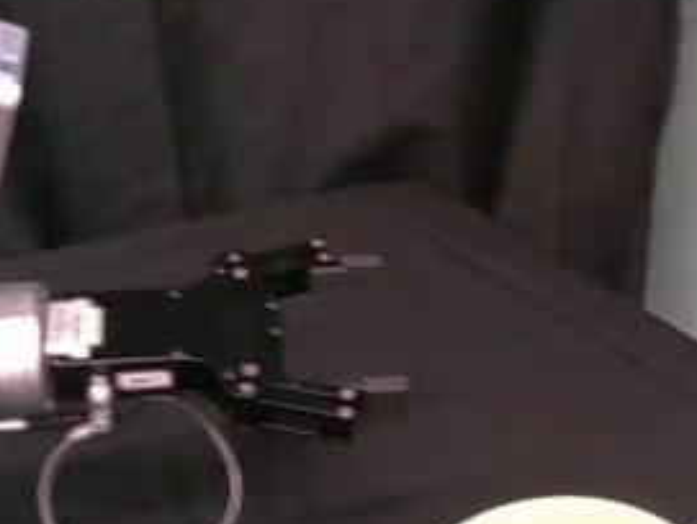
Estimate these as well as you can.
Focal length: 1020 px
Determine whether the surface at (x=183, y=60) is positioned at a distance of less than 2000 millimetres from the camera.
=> Yes
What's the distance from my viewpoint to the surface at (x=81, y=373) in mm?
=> 435
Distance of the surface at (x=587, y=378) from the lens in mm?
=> 622
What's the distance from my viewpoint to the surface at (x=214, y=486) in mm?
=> 549
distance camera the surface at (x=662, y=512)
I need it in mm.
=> 495
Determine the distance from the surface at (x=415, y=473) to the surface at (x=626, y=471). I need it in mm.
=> 115
